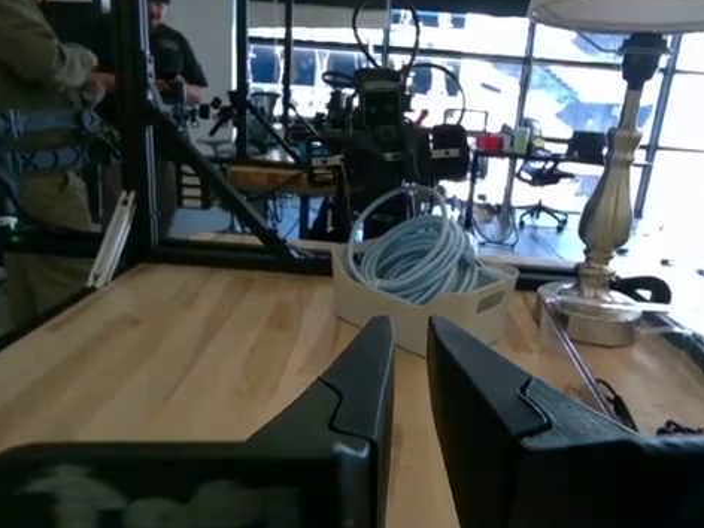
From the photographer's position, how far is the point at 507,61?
3.79m

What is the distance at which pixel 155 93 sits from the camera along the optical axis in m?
0.70

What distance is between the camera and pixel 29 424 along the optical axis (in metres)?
0.38

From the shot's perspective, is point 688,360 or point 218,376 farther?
point 688,360

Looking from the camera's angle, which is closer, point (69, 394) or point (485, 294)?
point (69, 394)

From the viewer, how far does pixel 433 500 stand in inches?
12.74

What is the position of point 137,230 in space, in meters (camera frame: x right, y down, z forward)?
(-0.316, -0.050, 0.736)

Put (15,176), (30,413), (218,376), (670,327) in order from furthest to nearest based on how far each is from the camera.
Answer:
(15,176)
(670,327)
(218,376)
(30,413)

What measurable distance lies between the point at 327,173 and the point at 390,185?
0.250 ft

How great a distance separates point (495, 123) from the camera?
3.95 m

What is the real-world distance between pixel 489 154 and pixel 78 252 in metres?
3.24

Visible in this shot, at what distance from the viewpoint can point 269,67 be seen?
12.498 feet

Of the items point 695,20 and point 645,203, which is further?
point 645,203

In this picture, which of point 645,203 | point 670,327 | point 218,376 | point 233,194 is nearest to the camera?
point 218,376

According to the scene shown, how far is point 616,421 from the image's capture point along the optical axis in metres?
0.41

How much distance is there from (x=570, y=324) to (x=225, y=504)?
59.8 centimetres

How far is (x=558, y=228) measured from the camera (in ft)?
13.07

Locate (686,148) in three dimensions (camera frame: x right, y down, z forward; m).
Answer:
(2.703, -0.934, 3.761)

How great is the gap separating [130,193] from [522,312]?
0.58 meters

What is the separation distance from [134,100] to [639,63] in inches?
24.86

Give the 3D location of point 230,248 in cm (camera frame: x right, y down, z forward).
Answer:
(-19.1, -2.5, 78.3)

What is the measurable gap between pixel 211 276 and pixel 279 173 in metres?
1.14

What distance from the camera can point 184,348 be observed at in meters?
0.51
